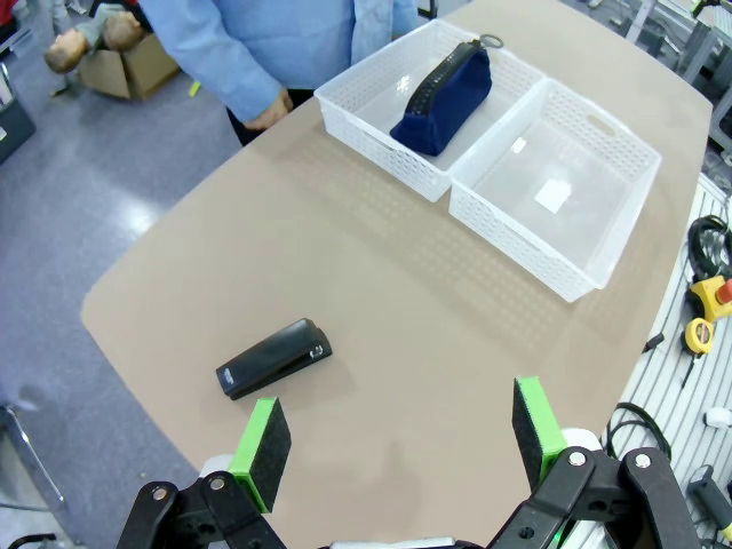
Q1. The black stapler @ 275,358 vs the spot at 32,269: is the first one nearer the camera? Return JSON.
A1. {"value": true}

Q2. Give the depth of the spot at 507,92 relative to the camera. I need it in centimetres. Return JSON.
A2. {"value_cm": 60.9}

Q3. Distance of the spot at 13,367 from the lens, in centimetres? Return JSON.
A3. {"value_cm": 133.6}

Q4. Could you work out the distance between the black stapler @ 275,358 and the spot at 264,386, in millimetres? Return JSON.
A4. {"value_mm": 55}

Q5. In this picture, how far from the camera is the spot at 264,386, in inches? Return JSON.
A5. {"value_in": 16.8}

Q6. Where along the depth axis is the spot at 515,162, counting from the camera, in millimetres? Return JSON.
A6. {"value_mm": 558}

